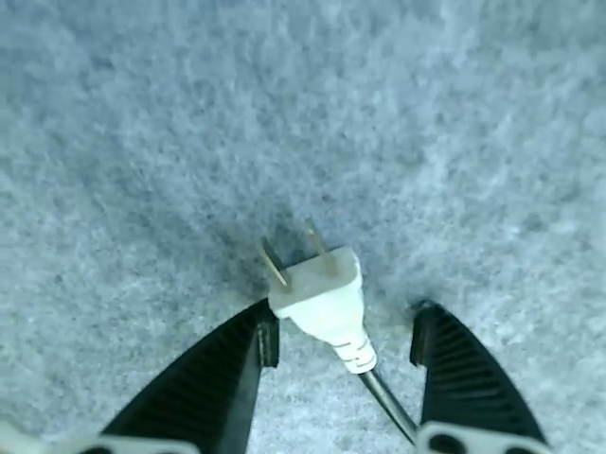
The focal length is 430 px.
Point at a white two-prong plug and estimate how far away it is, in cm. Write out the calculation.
Pixel: (316, 292)
Endpoints: (272, 309), (362, 293)
Size in pixels = √((362 - 272)² + (309 - 293)²) = 91 px
True size ≈ 2.3 cm
Depth = focal length × true size / size in pixels = 430 × 2.3 / 91 = 10.9 cm
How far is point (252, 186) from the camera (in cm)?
10.4
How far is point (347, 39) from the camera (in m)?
0.09
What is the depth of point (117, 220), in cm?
11.2
